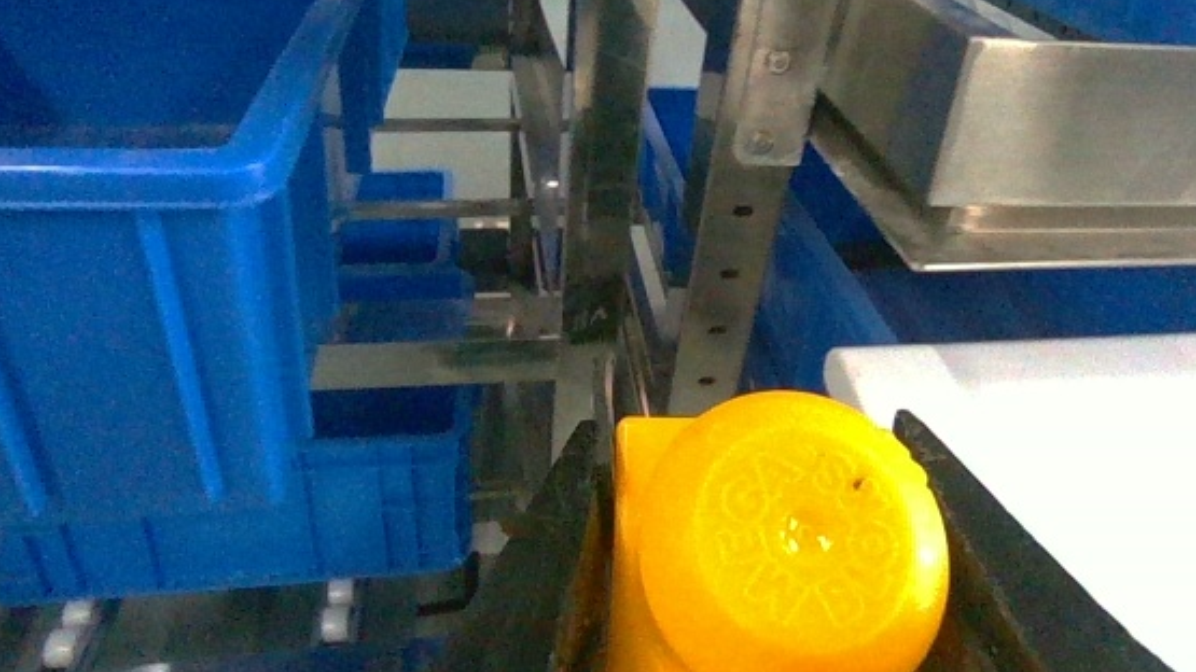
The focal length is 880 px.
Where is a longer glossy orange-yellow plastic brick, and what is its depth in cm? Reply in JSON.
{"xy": [787, 578], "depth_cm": 6.8}
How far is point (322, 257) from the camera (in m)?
0.44
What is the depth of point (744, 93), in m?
0.46
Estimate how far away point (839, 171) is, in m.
0.43
